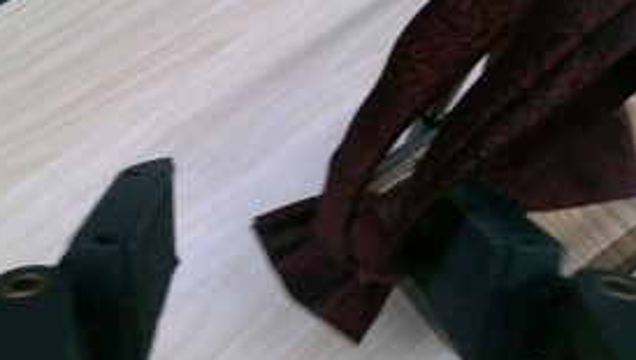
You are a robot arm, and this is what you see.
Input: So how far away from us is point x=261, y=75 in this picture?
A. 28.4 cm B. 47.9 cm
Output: A
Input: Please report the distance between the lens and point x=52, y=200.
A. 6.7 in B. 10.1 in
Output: B
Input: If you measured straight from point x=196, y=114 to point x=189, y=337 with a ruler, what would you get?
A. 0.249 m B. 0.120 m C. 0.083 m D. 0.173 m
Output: B
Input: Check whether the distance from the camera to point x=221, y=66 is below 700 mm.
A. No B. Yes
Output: B
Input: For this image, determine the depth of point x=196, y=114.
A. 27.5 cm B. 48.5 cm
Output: A
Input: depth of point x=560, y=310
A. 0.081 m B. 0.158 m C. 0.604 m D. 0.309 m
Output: A
